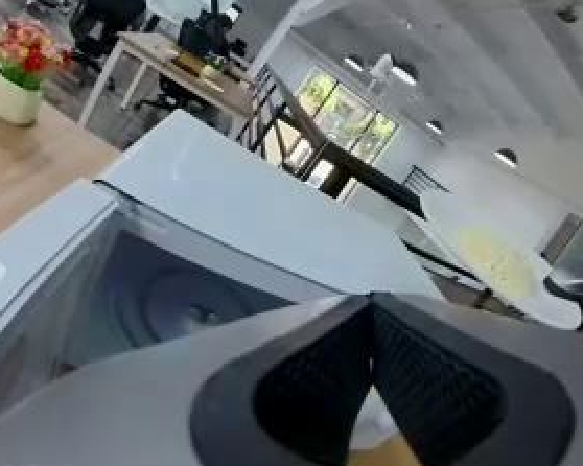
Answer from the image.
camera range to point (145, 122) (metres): 2.72
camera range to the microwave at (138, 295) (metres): 0.43
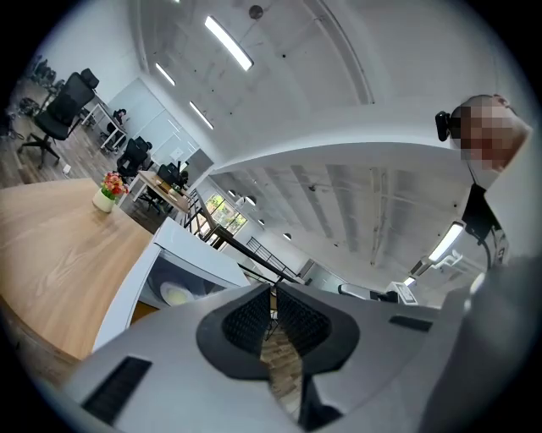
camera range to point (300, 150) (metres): 1.22
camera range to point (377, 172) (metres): 1.87
